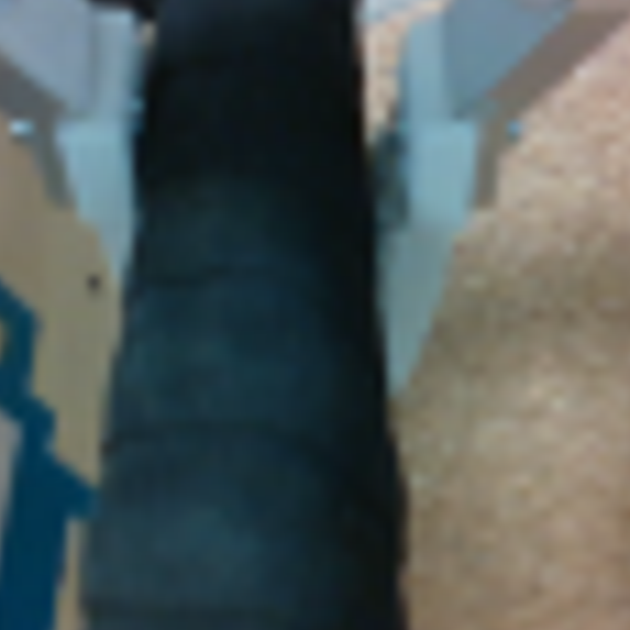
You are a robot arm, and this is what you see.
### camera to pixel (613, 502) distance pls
~23.9 cm

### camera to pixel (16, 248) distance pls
~19.3 cm

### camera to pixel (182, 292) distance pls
~13.5 cm

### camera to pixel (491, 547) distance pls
~24.4 cm

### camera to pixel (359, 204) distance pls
~14.5 cm

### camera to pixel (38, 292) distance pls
~19.5 cm

